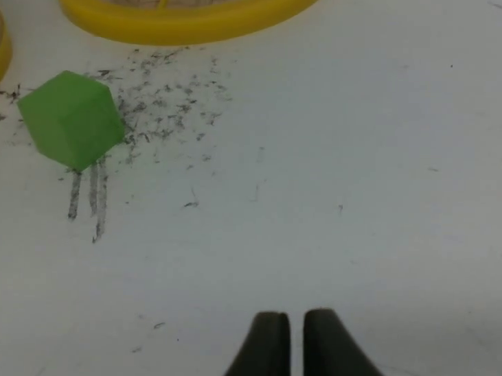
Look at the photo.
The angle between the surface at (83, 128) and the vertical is 1°.
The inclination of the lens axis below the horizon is 43°.
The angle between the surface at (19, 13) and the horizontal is 0°.
